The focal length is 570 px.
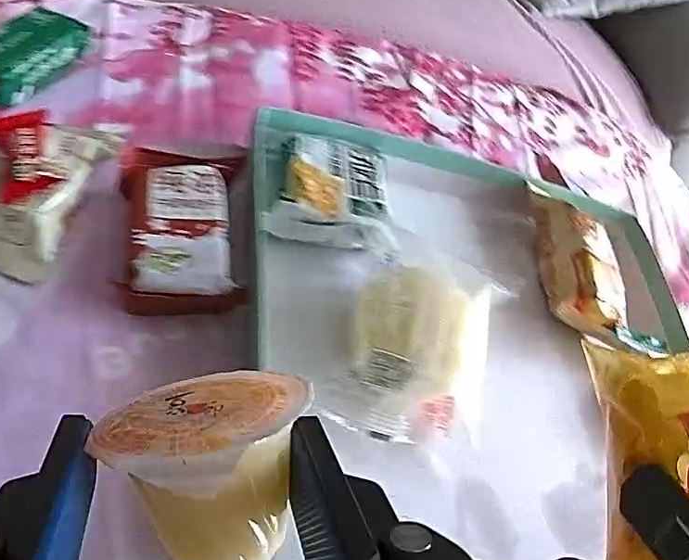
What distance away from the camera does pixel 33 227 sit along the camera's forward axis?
8.20 inches

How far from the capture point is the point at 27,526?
6.9cm

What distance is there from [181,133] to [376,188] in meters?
0.107

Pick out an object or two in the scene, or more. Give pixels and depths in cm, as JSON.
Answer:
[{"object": "orange lid", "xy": [200, 404], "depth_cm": 10.8}]

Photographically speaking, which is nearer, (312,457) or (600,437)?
(312,457)

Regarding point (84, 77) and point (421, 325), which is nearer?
point (421, 325)

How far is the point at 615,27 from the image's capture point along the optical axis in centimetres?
70.3

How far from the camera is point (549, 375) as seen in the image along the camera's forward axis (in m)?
0.296

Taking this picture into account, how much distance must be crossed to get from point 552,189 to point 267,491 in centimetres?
30.7

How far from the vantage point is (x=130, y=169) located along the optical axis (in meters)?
0.236

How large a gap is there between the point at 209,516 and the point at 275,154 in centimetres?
20.6

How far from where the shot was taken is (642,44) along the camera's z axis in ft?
2.247

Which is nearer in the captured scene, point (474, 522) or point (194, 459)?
point (194, 459)

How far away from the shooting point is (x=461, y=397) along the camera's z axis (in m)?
0.263

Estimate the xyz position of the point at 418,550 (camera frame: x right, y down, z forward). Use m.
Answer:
(0.013, 0.038, 0.076)

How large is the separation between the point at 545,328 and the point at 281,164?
0.571 feet

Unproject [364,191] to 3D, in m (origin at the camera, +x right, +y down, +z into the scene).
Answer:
(0.011, -0.042, 0.275)

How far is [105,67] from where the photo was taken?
0.971ft
